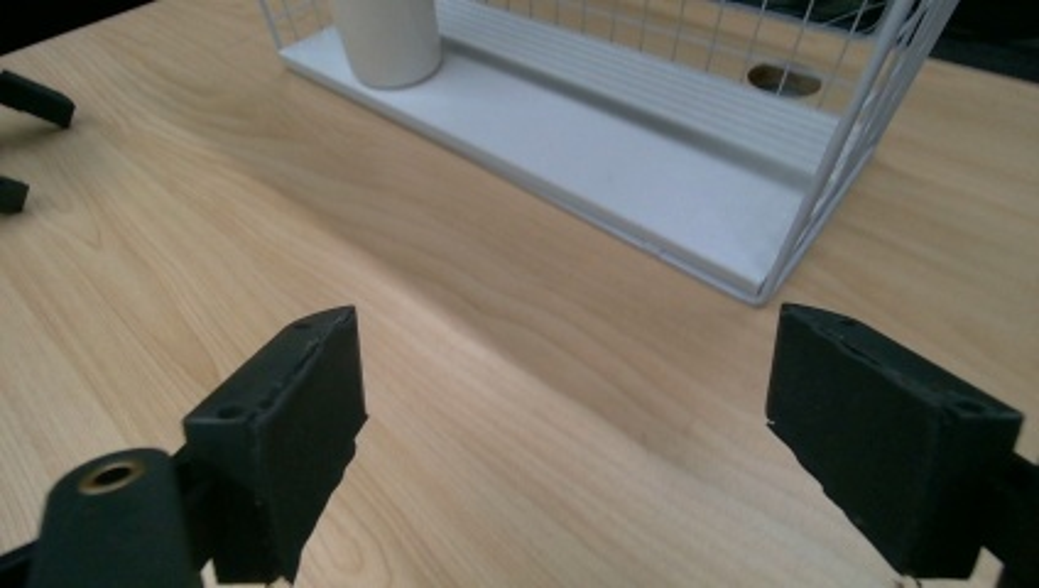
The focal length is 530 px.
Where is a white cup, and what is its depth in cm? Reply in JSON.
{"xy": [388, 28], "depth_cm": 32.8}
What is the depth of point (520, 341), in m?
0.249
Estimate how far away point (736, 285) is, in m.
0.255
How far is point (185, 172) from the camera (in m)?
0.341
